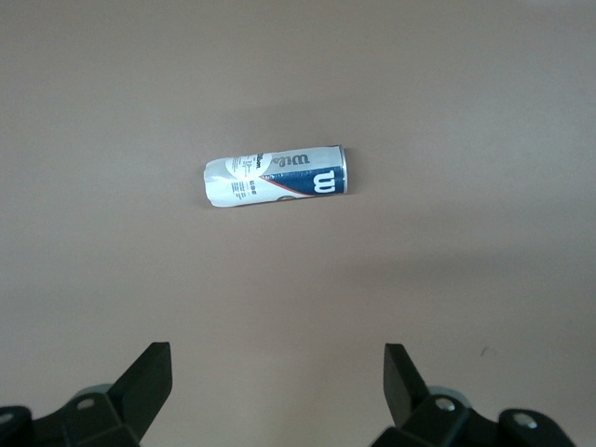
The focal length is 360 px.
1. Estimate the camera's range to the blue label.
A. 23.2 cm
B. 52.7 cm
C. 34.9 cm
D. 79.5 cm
B.
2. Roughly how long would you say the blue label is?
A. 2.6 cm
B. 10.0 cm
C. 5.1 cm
B.
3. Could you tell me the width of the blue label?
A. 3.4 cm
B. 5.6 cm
A.
